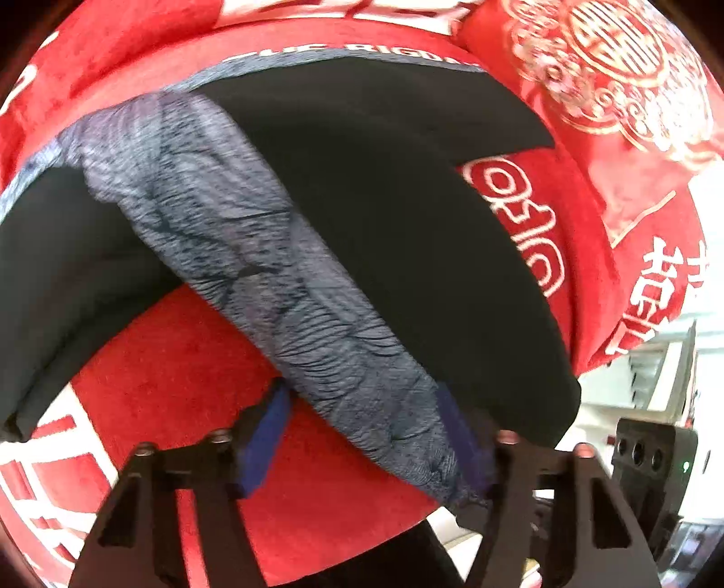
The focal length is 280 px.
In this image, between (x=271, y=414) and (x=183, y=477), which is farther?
(x=271, y=414)

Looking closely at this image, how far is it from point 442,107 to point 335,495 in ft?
0.91

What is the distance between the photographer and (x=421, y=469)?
4.87 inches

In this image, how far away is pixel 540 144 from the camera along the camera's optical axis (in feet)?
0.66

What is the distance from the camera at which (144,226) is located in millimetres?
91

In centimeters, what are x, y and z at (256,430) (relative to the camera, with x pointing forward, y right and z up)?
(7.9, -3.4, -3.9)

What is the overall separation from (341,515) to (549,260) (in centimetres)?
22.2

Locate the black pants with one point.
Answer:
(407,217)

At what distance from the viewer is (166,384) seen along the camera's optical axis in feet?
0.34

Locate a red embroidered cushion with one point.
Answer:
(611, 68)

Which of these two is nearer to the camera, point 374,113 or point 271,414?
point 271,414

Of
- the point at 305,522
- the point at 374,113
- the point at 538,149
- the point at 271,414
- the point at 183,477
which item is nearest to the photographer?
the point at 183,477

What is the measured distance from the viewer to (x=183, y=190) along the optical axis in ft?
0.29

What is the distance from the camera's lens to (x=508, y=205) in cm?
17.1

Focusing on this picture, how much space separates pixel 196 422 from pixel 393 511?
0.12 m

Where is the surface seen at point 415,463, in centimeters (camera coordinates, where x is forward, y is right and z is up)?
(12.5, 2.6, -7.9)

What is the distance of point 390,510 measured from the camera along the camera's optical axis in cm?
13.3

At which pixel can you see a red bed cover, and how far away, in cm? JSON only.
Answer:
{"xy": [190, 389], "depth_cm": 10.7}

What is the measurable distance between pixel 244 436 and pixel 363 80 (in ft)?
0.75

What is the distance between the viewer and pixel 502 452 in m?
0.07
